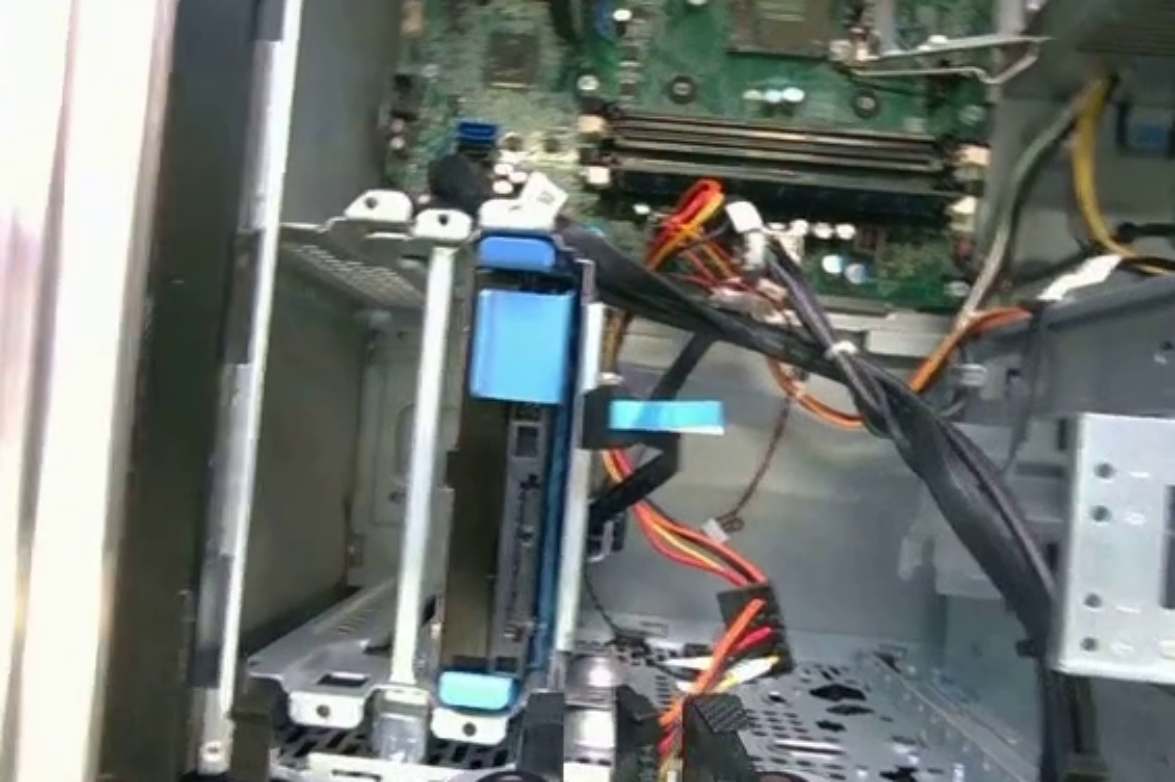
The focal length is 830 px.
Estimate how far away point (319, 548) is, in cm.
31.0
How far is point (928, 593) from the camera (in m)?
0.349
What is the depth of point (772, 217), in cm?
33.2
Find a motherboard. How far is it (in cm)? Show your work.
Position in the image: (633, 53)
Endpoints: (402, 36), (988, 114)
Apparent size = √((988 - 402)² + (114 - 36)²) = 591 px
Physical size ≈ 24.4 cm
Depth = focal length × physical size / apparent size = 830 × 24.4 / 591 = 34.3 cm
